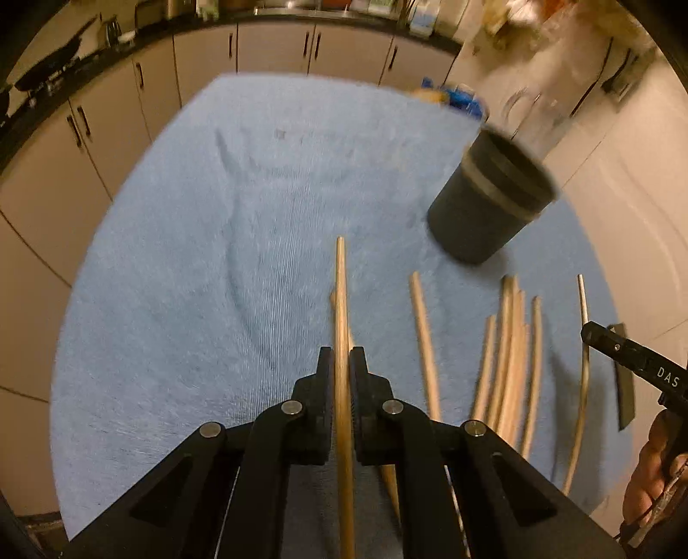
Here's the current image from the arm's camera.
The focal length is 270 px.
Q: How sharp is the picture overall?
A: Somewhat soft and slightly blurry.
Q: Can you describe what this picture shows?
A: A black gripper holds a thin wooden stick above a blue cloth-covered table with more sticks and a dark cup on it, in what looks like a kitchen.
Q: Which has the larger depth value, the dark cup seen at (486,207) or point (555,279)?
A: Point (555,279).
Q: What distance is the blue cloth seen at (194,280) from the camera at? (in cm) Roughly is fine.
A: Approximately 16 cm.
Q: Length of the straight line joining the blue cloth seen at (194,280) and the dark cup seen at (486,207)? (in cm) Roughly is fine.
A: Approximately 21 cm.
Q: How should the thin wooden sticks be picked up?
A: Grip one stick gently around its middle so it doesn't snap or knock the others.
